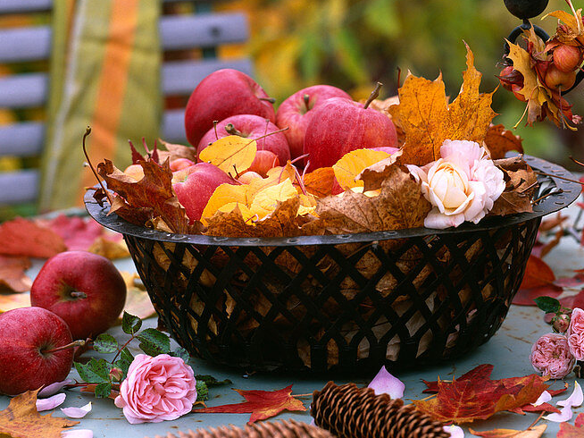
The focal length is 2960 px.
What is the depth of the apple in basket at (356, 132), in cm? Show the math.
Edges: (303, 150), (394, 124)
True size ≈ 8.2 cm
Apparent size = √((394 − 303)² + (150 − 124)²) = 95 px
Distance = focal length × true size ÷ apparent size = 2960 × 8.2 ÷ 95 = 255.5 cm
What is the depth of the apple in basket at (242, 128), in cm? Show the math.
Edges: (208, 130), (290, 157)
True size ≈ 7.7 cm
Apparent size = √((290 − 208)² + (157 − 130)²) = 86 px
Distance = focal length × true size ÷ apparent size = 2960 × 7.7 ÷ 86 = 265.0 cm
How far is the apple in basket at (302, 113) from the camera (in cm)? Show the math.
Edges: (345, 92), (291, 155)
True size ≈ 7.6 cm
Apparent size = √((345 − 291)² + (155 − 92)²) = 83 px
Distance = focal length × true size ÷ apparent size = 2960 × 7.6 ÷ 83 = 271.0 cm
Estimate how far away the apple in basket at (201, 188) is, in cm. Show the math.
Edges: (189, 222), (234, 180)
True size ≈ 5.2 cm
Apparent size = √((234 − 189)² + (222 − 180)²) = 62 px
Distance = focal length × true size ÷ apparent size = 2960 × 5.2 ÷ 62 = 248.3 cm
